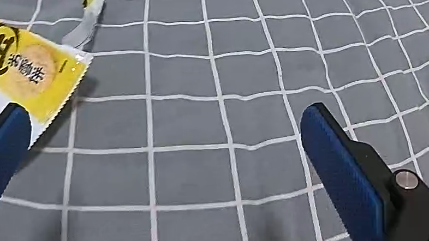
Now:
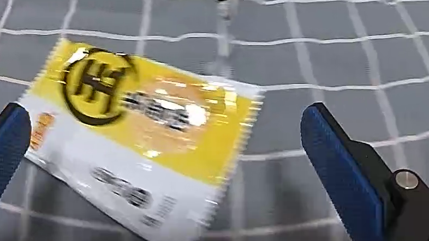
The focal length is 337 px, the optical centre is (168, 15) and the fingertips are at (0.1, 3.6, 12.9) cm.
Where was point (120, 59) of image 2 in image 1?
[12, 31]
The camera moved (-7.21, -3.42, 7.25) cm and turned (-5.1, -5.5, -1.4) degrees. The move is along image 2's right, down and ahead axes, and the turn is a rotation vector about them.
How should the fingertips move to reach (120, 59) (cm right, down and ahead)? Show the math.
Match in image 1: (12, 31)
Lens distortion: too large to triangulate
Depth by eye: about 16.7 cm
Right of the camera = (x - centre x) * depth / focal length = (120 - 168) * 16.7 / 337 = -2.4 cm
Down from the camera = (y - centre y) * depth / focal length = (59 - 15) * 16.7 / 337 = 2.2 cm
Offset = (right, down, depth) - fingertips = (-2.4, 2.2, 16.7) - (0.1, 3.6, 12.9) = (-2.5, -1.4, 3.8) cm
Would closing now pinch that exact spot? no
